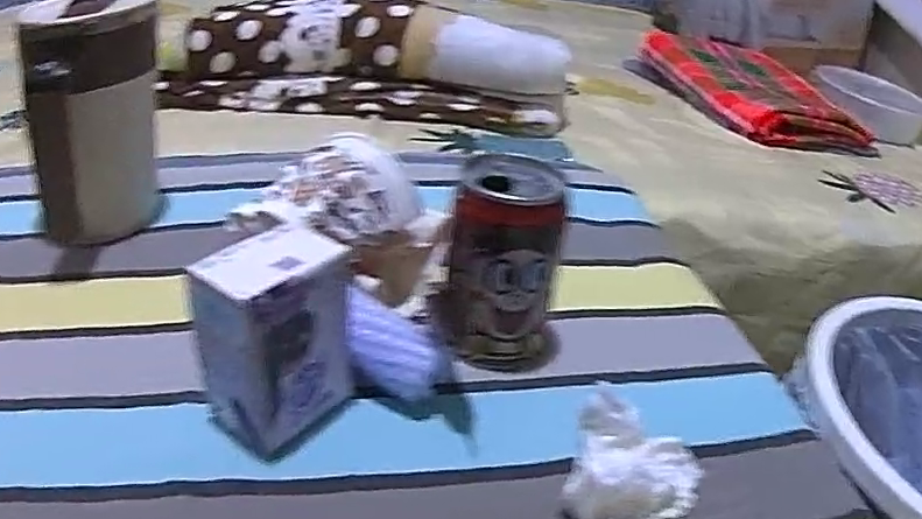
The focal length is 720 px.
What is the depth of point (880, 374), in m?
0.462
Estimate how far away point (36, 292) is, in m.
0.301
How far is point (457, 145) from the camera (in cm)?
72.9
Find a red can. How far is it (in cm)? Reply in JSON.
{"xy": [511, 204], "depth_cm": 28.1}
